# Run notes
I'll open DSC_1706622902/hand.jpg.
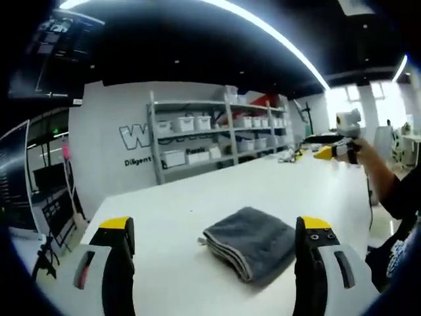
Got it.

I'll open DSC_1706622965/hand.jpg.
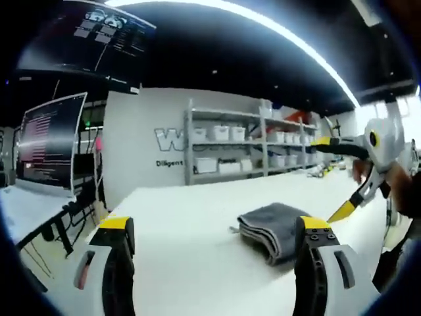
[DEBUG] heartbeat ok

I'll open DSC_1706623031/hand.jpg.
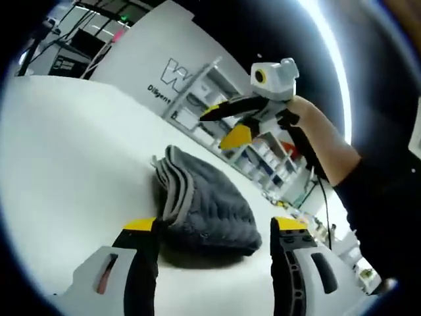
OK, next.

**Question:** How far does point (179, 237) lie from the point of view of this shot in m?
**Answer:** 0.11 meters

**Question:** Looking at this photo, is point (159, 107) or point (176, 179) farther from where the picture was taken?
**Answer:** Point (159, 107)

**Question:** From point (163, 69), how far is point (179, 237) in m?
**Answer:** 2.78 meters

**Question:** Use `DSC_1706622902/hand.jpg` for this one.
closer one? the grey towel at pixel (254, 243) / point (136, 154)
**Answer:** The grey towel at pixel (254, 243)

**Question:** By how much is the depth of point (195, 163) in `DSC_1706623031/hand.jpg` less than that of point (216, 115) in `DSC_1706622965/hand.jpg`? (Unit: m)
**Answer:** 2.43 meters

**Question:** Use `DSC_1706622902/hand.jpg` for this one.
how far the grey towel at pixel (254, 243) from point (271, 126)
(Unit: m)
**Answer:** 3.76 meters

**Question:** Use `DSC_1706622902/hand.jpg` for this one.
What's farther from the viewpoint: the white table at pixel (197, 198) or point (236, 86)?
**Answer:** Point (236, 86)

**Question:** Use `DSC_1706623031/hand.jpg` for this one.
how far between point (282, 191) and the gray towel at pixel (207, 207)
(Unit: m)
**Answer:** 5.37 meters

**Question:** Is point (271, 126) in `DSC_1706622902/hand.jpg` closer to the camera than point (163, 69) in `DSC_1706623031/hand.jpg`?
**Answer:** No

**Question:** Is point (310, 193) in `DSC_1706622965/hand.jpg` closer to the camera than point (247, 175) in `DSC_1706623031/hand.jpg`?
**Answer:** Yes

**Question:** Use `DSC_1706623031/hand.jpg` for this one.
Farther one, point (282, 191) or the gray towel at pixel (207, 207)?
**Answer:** Point (282, 191)

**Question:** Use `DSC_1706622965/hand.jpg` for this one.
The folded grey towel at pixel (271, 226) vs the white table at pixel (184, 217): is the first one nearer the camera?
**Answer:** Yes

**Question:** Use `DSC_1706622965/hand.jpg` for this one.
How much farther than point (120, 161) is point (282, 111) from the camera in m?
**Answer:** 1.73 meters

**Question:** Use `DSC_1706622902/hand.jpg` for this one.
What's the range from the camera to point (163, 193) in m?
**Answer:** 0.82 meters

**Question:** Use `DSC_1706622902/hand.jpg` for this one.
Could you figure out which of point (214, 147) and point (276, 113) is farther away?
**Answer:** Point (276, 113)

